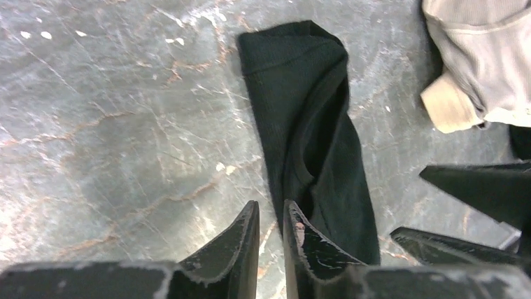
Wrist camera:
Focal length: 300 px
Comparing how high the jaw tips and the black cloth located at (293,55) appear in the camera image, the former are lower.
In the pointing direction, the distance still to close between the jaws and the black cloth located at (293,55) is 9 cm.
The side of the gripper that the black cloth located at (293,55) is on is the right.
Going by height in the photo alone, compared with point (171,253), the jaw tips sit higher.
